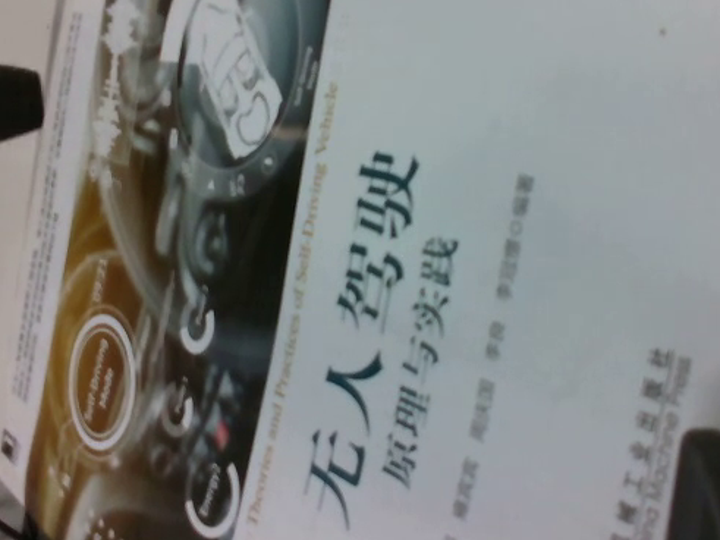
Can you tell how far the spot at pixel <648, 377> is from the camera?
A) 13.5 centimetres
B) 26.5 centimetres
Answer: A) 13.5 centimetres
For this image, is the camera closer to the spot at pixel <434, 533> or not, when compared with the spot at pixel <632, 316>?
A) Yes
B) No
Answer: B) No
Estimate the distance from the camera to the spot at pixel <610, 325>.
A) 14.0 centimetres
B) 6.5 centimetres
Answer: A) 14.0 centimetres
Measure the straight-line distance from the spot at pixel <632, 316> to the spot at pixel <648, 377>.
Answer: 1.0 centimetres
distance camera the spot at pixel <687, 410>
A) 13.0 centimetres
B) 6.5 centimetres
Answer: A) 13.0 centimetres
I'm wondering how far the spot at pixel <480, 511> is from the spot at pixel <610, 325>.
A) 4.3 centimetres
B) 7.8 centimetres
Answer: A) 4.3 centimetres
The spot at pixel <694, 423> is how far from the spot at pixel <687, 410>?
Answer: 0.2 centimetres
